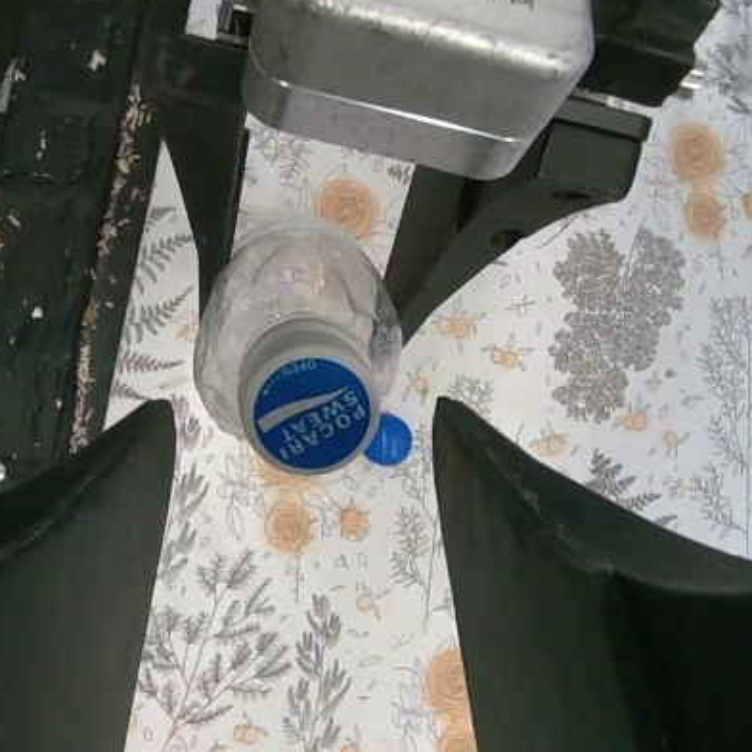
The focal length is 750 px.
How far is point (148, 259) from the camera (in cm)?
43.2
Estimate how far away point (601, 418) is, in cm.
47.0
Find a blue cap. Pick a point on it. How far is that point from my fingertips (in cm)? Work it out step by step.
Where the fingertips would meet: pixel (303, 415), depth: about 14.9 cm
Blue cap: pixel (389, 448), depth: about 43.6 cm
Forward = object depth - fingertip depth = 43.6 - 14.9 = 28.7 cm
Right of the fingertips: about 4.7 cm
Down from the fingertips: about 5.6 cm
Straight-line distance = sqrt(forward^2 + right^2 + down^2) = sqrt(28.7^2 + 4.7^2 + 5.6^2) = 29.6 cm
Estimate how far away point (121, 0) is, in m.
0.440
